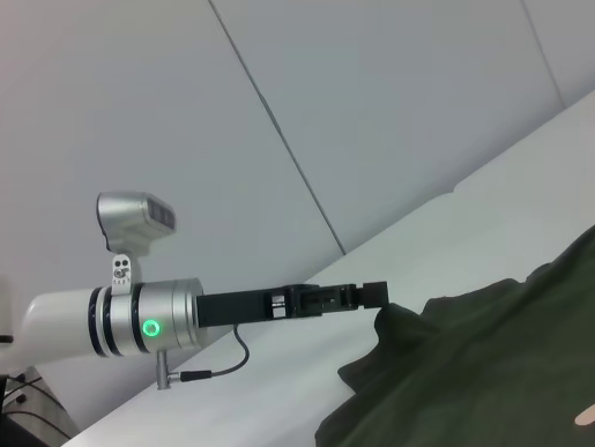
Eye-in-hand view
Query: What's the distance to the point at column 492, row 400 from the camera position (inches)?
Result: 18.4 in
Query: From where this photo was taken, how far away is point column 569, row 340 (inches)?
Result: 18.9 in
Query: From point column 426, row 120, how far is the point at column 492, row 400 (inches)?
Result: 21.5 in
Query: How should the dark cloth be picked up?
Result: Gently pinch a raised fold.
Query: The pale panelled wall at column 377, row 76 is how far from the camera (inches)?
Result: 36.1 in
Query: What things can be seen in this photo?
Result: A white and silver robot arm with a black gripper, a dark green cloth, a white surface, a pale panelled wall and some cables.
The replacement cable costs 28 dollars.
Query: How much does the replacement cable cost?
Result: The replacement cable costs 28 dollars.
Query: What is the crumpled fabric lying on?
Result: A white surface.
